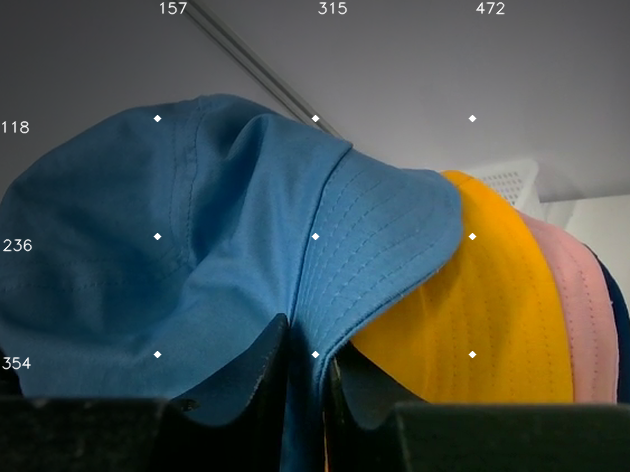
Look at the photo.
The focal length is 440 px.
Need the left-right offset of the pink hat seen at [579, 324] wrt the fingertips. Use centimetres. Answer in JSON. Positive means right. {"right_cm": 9.7}
